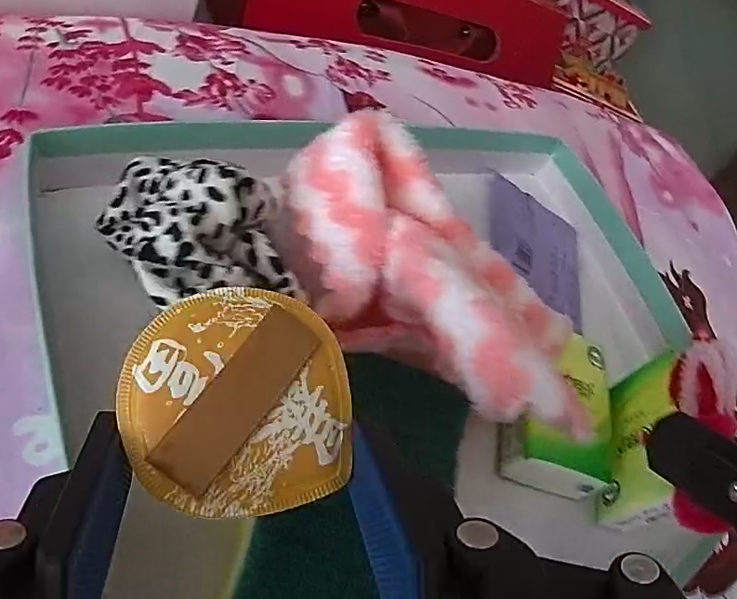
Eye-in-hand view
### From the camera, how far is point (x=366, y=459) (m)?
Close to 0.107 m.

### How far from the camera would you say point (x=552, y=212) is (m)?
Approximately 0.329 m.

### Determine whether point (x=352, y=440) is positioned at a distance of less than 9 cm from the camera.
no

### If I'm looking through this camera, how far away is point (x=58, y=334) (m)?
Maybe 0.160 m.

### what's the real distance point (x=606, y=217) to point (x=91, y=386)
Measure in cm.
28.2 cm

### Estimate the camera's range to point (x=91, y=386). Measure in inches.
The depth is 6.2 in.

